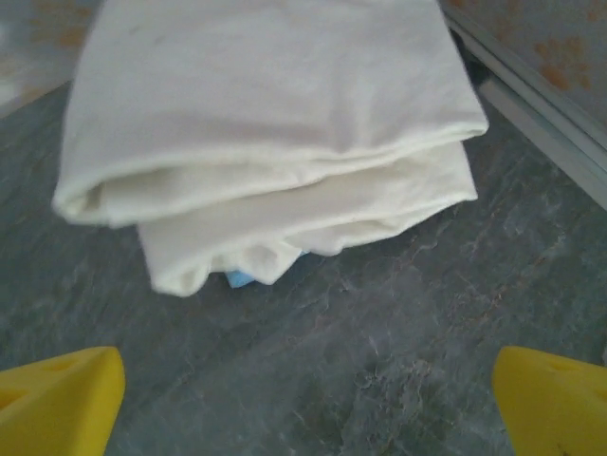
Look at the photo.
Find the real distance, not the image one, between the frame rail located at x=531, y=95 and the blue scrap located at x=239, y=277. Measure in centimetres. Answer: About 28.1 centimetres apart.
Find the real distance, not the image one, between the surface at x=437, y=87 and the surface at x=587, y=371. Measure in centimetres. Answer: About 15.8 centimetres apart.
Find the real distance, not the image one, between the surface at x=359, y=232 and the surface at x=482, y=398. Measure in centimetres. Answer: About 12.0 centimetres apart.
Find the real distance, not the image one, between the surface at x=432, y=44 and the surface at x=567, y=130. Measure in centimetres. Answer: About 15.2 centimetres apart.
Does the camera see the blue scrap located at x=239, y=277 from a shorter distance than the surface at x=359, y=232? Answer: no
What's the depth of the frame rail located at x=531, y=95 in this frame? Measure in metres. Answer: 0.308 metres from the camera.
